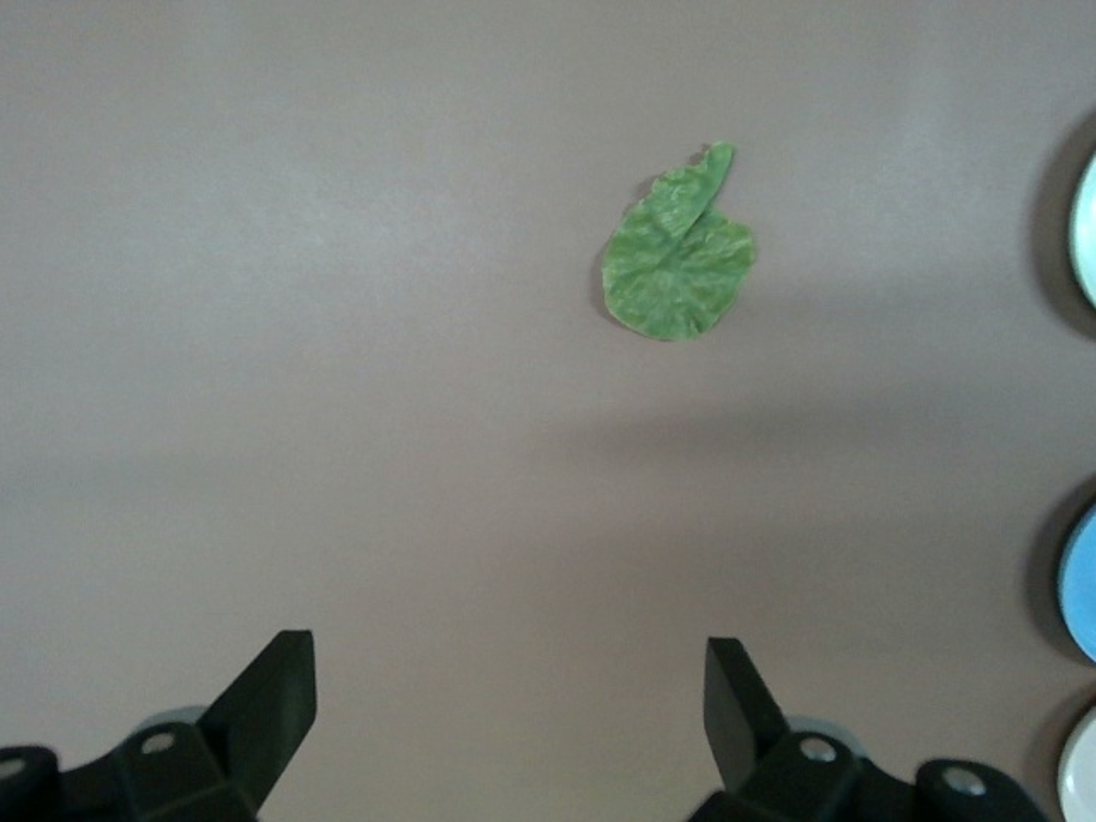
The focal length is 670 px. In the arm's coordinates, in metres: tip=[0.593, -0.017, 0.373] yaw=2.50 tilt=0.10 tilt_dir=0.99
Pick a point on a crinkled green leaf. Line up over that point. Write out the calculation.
Crinkled green leaf: at (675, 264)
Spot straight below the gripper: (537, 410)
Error right in the image ≈ 0.108 m
Error up in the image ≈ 0.113 m
Image right, in the arm's axes = (cos(yaw), sin(yaw)) = (cos(2.50), sin(2.50)) = (-0.801, 0.598)
Image up, in the arm's axes = (-sin(yaw), cos(yaw)) = (-0.598, -0.801)
Move = error right × image right + error up × image up = 0.108 × (-0.801, 0.598) + 0.113 × (-0.598, -0.801) = (-0.154, -0.026) m
New position = tip + move = (0.593, -0.017) + (-0.154, -0.026) = (0.439, -0.043) m
Distance to move = √((-0.154)² + (-0.026)²) = 0.156 m
Lined up to begin with (within 0.02 m)? 0.156 ≥ 0.02, so no
